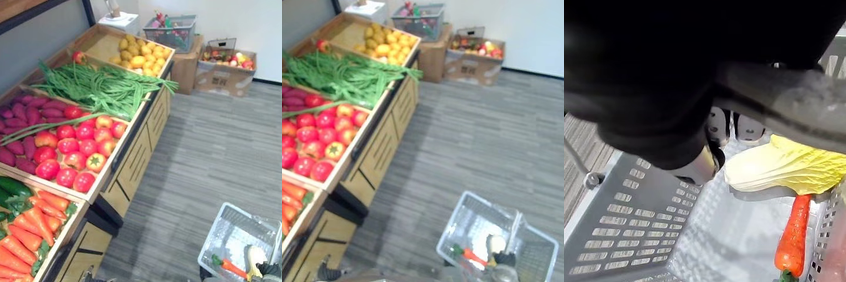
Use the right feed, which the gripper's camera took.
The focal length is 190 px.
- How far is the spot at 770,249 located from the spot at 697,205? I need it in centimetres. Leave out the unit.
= 14.8
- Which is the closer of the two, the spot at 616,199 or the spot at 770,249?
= spot at 616,199
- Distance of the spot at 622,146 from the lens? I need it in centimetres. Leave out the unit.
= 6.7
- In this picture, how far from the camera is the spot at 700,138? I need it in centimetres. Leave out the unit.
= 7.4
